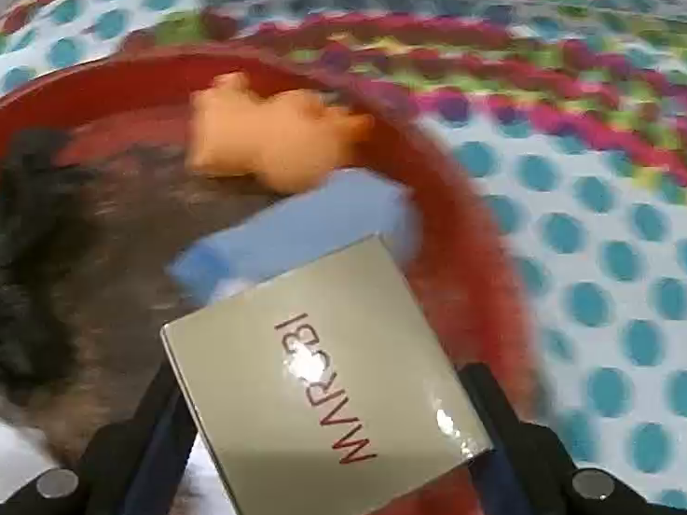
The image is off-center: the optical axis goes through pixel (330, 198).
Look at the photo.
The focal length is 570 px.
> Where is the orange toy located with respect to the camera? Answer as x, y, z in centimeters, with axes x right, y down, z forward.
-1.6, -3.4, 25.4
